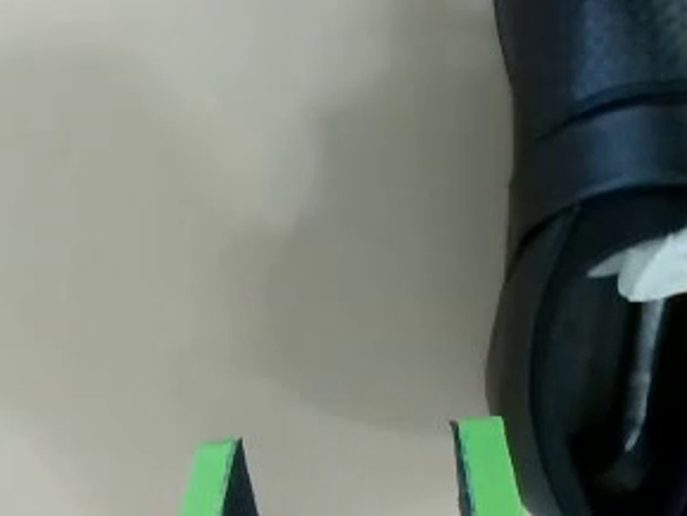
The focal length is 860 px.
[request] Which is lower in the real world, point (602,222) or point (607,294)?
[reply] point (607,294)
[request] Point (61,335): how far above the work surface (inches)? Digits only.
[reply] 0.0
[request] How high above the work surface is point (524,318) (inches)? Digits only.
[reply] 2.7
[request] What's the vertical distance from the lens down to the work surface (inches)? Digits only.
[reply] 11.2
